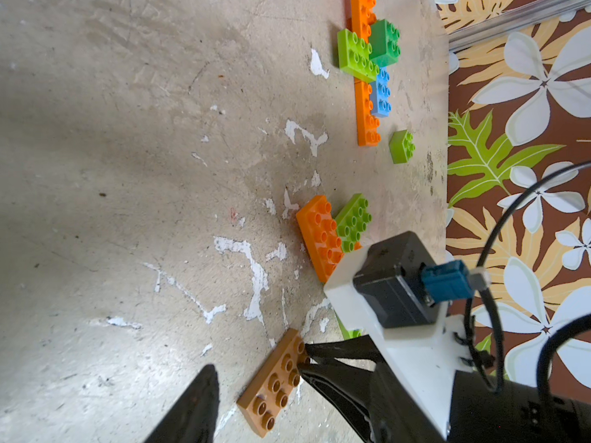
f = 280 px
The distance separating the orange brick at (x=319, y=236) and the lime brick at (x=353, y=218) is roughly 2 in.
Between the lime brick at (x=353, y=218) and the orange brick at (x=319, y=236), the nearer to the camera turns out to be the orange brick.
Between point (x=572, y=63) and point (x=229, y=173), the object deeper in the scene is point (x=572, y=63).
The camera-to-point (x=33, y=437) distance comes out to 4 in.
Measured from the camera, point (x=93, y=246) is 5 in away.
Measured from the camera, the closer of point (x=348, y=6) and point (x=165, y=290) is point (x=165, y=290).
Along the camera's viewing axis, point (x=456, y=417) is 6 in out.
